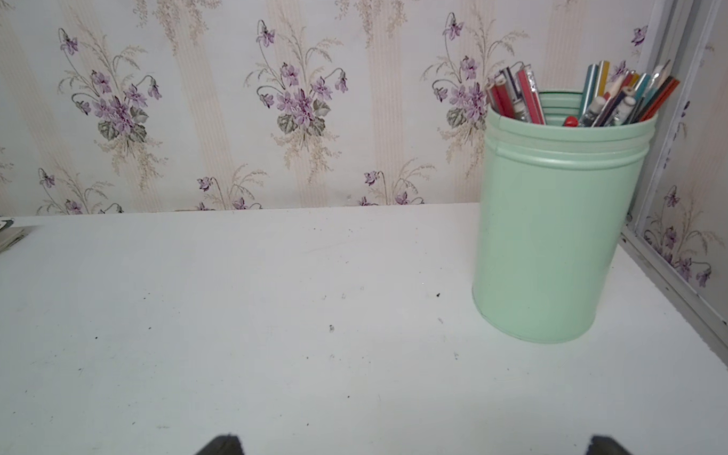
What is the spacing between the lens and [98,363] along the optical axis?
29.7 cm

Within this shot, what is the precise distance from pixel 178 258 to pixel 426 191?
311 mm

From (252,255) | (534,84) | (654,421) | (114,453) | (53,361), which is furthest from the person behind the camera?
(252,255)

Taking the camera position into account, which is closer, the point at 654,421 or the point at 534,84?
the point at 654,421

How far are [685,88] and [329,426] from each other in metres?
0.49

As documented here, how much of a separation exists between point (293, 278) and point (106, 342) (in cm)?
15.3

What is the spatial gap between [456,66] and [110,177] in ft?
1.59

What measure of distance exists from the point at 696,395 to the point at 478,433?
15.2cm

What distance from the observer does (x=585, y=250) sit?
0.22 m

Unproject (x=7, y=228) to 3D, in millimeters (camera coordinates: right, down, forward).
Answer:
(-414, 3, 475)

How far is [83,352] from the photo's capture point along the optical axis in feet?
1.01

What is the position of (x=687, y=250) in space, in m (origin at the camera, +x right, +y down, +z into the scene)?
(0.374, 0.024, 0.372)

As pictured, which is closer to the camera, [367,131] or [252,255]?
[252,255]

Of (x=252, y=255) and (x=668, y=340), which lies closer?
(x=668, y=340)

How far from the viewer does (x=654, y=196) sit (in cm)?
42.5

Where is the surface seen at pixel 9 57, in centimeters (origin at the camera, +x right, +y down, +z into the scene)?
(-41.5, -18.5, 49.3)

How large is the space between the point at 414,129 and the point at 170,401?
37.2 centimetres

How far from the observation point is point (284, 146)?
19.64 inches

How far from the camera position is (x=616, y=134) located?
7.36 inches

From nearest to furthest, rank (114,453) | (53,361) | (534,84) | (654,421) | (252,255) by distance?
(654,421)
(114,453)
(534,84)
(53,361)
(252,255)

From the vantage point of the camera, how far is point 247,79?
1.544 feet

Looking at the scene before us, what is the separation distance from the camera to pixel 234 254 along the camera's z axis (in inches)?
16.19

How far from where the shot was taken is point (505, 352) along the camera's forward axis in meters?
0.26
